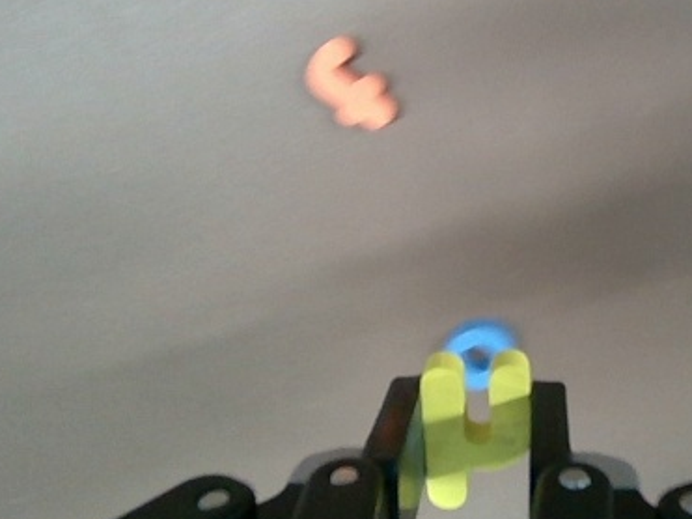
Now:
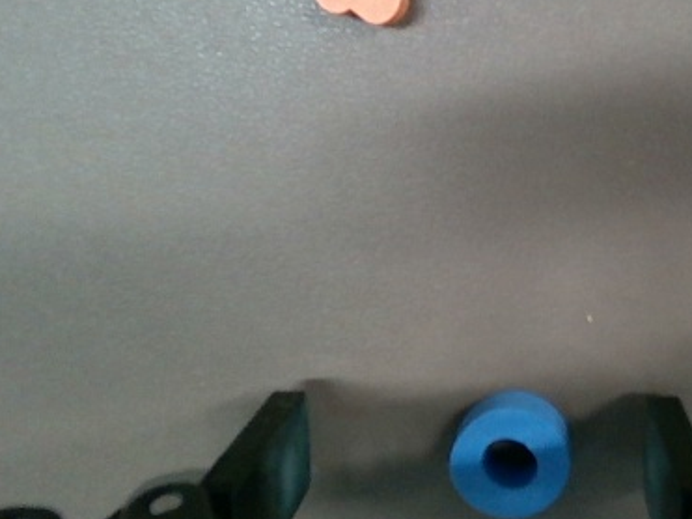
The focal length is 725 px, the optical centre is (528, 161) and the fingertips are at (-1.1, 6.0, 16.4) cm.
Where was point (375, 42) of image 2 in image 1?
[376, 136]
